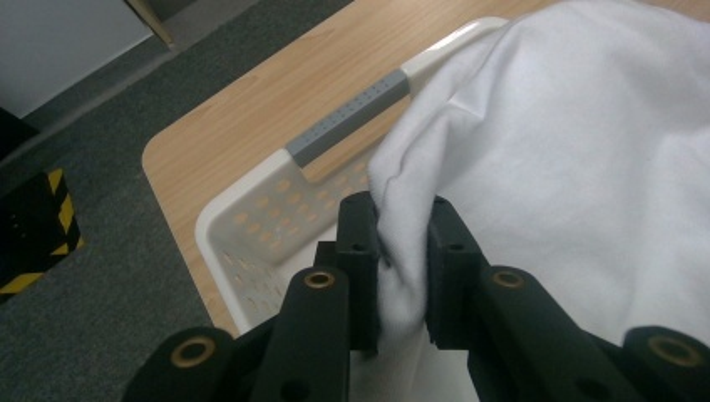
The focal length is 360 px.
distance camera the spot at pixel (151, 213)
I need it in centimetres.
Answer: 103.6
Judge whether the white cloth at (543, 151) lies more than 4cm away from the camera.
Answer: Yes.
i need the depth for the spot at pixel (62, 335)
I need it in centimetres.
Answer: 94.9
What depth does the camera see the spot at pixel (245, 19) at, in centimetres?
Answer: 127.4
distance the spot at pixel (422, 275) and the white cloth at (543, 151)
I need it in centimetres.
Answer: 4.8
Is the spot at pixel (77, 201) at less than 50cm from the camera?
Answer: No.
